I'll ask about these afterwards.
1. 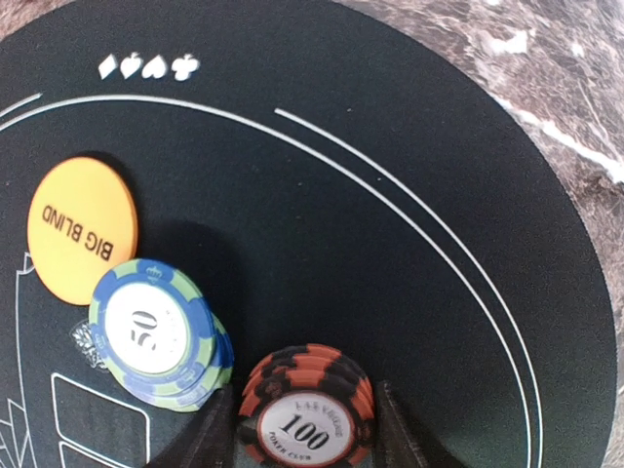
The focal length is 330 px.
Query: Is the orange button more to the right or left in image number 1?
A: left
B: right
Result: A
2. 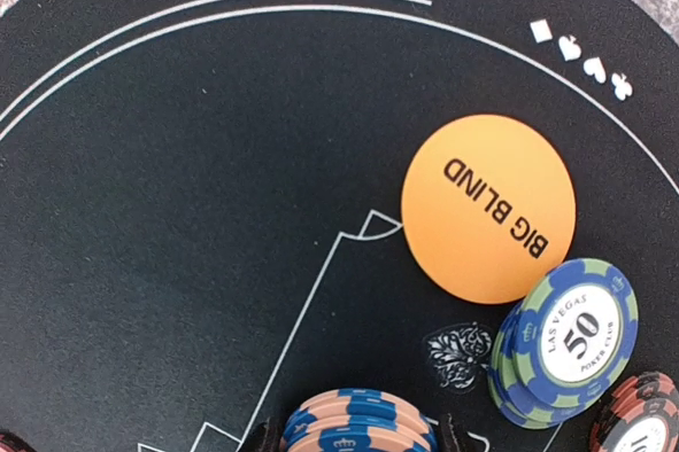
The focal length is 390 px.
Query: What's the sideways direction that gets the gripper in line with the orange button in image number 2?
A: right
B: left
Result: A
